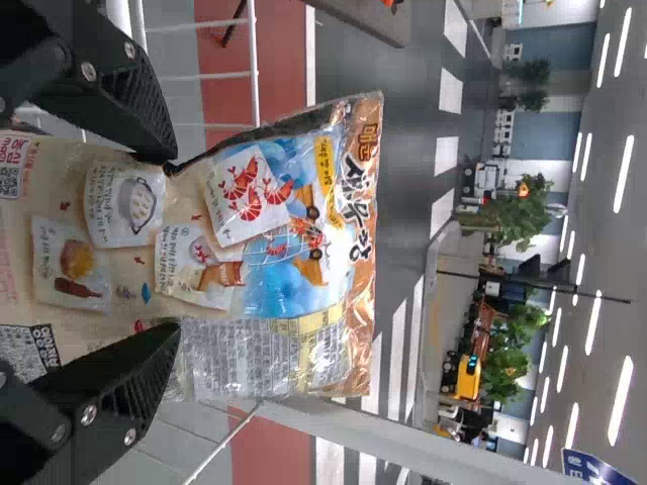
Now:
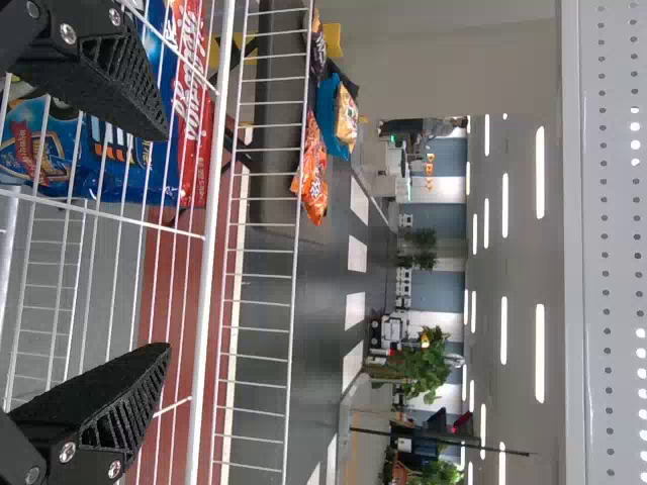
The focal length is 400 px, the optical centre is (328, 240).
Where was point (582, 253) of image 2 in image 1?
out of view
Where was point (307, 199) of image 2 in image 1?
out of view
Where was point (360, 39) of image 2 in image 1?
out of view
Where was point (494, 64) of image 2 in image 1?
out of view
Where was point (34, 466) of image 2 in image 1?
on the gripper
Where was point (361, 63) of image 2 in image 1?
out of view
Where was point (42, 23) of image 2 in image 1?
on the gripper
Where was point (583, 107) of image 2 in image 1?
out of view
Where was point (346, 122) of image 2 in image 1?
out of view
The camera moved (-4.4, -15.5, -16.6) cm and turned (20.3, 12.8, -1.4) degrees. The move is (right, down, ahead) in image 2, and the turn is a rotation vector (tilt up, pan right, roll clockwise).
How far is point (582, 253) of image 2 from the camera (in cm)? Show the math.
In image 1: out of view, so can't triangulate
Depth by eye ≈ 33.7 cm
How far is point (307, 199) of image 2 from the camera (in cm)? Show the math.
In image 1: out of view, so can't triangulate
Depth by eye ≈ 122.2 cm
